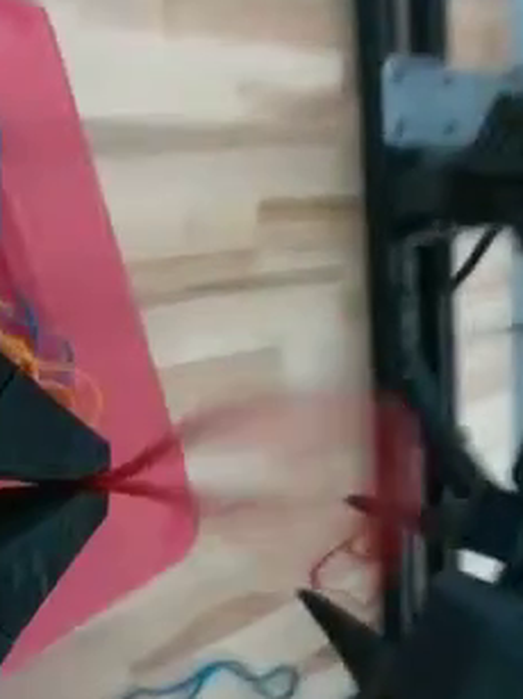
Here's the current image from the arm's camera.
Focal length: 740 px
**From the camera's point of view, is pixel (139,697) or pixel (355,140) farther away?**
pixel (355,140)

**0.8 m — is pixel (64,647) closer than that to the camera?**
yes

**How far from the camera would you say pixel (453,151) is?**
0.468 m

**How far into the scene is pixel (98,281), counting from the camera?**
0.334 m

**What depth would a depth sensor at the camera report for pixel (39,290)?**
0.358 m

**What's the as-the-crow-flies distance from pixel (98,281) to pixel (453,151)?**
0.248 m

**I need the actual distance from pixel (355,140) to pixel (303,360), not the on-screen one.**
0.151 m

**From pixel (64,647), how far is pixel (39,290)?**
0.190 m

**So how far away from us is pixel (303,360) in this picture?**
0.485 m

